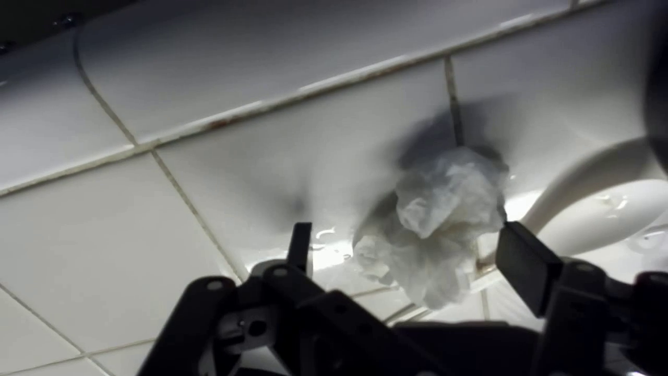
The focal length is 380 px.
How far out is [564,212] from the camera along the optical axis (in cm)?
15.9

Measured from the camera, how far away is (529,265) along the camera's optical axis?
0.136 metres

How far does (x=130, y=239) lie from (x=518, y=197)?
16.9 cm

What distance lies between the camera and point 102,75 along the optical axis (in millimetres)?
127

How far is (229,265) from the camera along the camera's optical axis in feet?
0.594

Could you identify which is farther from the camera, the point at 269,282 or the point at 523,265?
the point at 523,265

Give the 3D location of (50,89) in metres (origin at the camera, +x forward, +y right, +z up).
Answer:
(0.129, -0.096, 0.034)

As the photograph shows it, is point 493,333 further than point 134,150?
No

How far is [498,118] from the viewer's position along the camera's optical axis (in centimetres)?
13.9

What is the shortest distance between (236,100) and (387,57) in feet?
0.176

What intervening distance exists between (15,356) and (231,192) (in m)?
0.184

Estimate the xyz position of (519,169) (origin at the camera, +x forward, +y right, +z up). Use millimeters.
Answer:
(152, 73, 8)

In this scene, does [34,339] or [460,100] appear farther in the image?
[34,339]

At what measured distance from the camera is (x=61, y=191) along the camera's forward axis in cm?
15.4

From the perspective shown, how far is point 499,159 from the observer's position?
5.88 inches

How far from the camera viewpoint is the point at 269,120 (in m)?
0.138
